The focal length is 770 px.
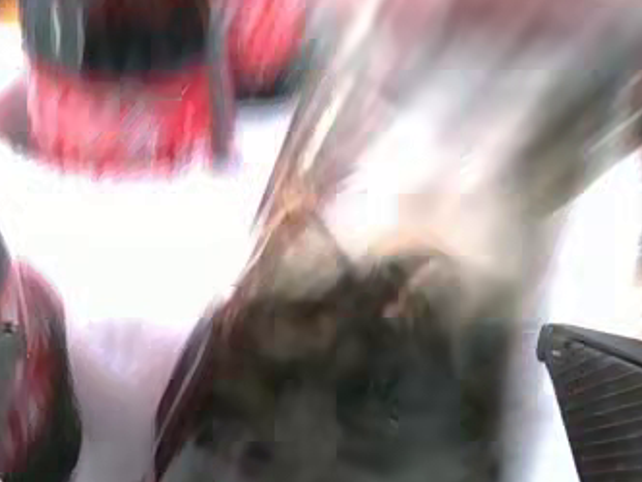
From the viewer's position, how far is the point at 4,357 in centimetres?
9.2

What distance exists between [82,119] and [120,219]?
0.027 meters

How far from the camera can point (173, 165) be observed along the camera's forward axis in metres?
0.195

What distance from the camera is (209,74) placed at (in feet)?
0.637

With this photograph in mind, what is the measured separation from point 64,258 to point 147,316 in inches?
1.10

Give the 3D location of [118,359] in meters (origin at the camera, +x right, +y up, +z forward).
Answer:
(-0.044, -0.026, 0.162)

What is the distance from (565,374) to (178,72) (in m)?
0.122

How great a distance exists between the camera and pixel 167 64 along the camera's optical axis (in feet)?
0.607

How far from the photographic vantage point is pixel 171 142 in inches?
7.55

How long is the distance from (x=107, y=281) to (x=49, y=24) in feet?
0.209

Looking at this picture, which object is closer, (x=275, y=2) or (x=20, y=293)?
(x=20, y=293)

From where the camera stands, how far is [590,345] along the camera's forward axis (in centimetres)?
9.9

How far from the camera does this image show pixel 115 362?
0.531 ft

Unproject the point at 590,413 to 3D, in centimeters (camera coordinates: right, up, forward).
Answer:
(3.2, -2.1, 9.7)

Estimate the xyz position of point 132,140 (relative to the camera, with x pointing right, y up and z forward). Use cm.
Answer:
(-4.7, 2.5, 18.9)

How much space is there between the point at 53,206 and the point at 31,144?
0.81 inches

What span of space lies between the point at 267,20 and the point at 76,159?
8.9cm

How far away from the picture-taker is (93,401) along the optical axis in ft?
0.533

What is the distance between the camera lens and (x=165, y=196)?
195 mm
